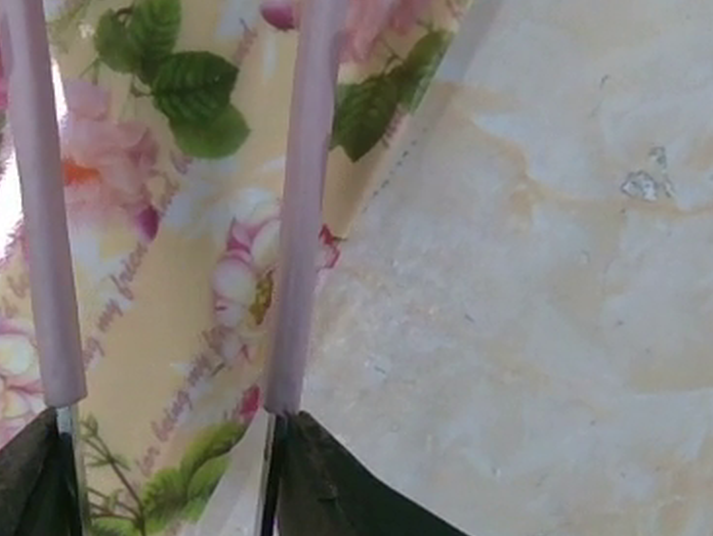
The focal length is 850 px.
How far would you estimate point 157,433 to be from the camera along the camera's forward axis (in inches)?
7.21

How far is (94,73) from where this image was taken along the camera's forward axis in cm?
16.5

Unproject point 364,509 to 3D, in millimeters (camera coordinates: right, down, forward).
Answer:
(1, 28, 97)

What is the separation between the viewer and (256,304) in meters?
0.18

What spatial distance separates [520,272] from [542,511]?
58 mm

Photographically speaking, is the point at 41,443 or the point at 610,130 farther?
the point at 610,130

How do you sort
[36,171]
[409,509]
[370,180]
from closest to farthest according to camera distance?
[409,509], [36,171], [370,180]

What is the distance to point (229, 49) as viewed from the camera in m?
0.17

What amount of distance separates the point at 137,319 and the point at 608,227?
0.343ft

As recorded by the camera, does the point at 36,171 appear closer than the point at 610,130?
Yes

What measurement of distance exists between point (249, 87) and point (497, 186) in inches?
2.28

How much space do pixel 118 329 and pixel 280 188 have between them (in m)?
0.05

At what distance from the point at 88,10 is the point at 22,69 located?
1.8 centimetres

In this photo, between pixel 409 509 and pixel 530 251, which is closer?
pixel 409 509

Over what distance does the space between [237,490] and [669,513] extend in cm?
10.3

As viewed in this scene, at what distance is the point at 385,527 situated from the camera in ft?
0.30

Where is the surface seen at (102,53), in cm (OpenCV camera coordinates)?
(-5.1, -4.3, 16.5)

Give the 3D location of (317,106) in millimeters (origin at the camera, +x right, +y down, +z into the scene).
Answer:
(-8, -31, 167)

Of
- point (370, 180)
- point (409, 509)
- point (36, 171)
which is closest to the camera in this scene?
point (409, 509)

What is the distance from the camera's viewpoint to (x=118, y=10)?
0.16m

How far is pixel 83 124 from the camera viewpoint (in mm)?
166

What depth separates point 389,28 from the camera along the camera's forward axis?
17.1 centimetres

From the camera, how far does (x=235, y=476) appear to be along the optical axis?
0.19m
